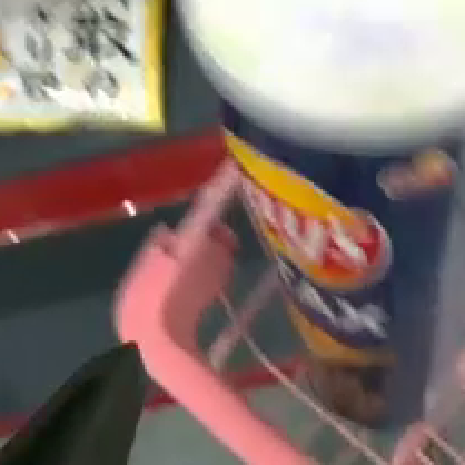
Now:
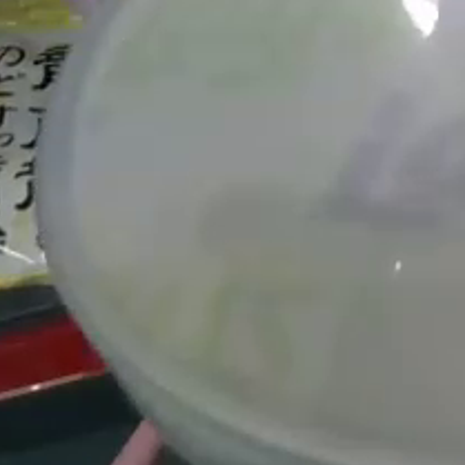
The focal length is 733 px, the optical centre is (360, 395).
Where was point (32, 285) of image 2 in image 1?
[79, 129]
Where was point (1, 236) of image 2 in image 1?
[53, 80]
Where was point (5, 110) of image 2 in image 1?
out of view
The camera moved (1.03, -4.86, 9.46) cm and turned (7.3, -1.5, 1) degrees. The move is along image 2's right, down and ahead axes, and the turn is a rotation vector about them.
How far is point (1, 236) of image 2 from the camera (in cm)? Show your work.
Match in image 1: (53, 80)
Lens distortion: small
Corrected for the turn = (53, 80) rotated by (-7.3, 1.5, -1) degrees = (84, 193)
Parallax in x = 84 - 1 = 83 px
Pixels from centre = 84 - 360 = -276 px
Depth = (focal length * move right - pixels from centre * move ahead) / parallax = (733 * 1.03 - (-276) * 9.46) / 83 = (754.99 - (-2610.96)) / 83 = 3365.95 / 83 = 40.6 cm
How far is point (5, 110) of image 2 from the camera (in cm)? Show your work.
Match in image 1: out of view, so can't triangulate
Depth by eye ≈ 41.6 cm
